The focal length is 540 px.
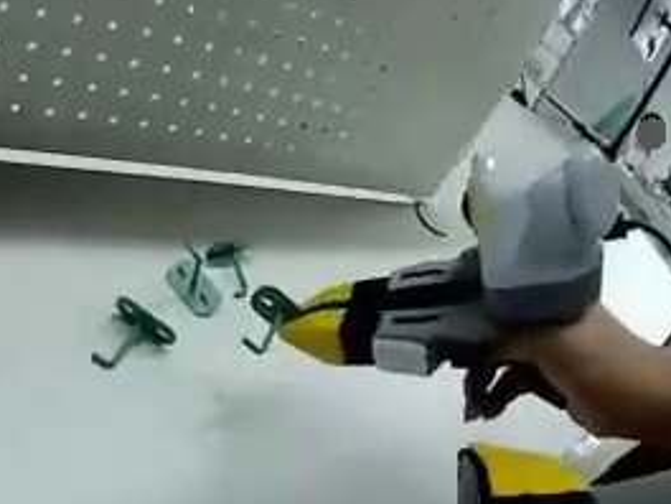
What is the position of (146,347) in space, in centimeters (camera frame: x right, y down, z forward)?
(-11.6, 6.1, 31.8)

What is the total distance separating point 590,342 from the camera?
0.263 meters

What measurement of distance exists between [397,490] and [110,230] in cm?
28.3

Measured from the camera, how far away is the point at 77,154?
1.254 feet

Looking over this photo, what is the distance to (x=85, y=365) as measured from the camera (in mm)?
283

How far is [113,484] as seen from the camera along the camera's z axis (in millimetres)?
246

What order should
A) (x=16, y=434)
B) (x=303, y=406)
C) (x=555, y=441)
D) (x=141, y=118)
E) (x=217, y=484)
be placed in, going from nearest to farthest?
(x=16, y=434)
(x=217, y=484)
(x=303, y=406)
(x=141, y=118)
(x=555, y=441)

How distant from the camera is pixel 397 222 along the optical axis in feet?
2.080

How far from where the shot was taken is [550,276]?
0.787 ft

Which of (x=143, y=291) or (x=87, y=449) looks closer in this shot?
(x=87, y=449)

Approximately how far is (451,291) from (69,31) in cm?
29.1

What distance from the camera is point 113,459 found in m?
0.255

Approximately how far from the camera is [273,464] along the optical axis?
1.034ft

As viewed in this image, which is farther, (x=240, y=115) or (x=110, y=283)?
(x=240, y=115)

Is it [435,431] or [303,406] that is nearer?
[303,406]

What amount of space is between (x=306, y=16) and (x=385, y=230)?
271mm

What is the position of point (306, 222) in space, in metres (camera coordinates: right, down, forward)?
(-0.029, -0.028, 0.524)

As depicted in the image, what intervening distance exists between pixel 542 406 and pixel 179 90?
48.8 cm

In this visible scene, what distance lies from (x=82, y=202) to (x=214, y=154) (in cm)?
13.3

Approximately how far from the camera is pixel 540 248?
237 mm

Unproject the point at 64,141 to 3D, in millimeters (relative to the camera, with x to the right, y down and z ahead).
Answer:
(-205, -85, 367)

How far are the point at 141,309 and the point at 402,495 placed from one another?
0.226m

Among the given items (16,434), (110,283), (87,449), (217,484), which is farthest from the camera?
(110,283)
